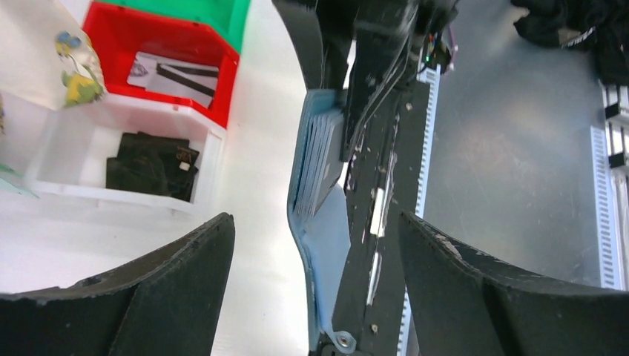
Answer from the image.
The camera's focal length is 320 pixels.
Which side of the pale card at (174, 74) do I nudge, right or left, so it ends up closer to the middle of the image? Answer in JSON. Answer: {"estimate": "left"}
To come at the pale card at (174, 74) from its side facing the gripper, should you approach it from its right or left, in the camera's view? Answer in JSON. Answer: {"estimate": "right"}
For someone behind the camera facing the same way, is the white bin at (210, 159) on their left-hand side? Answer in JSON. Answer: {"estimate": "yes"}
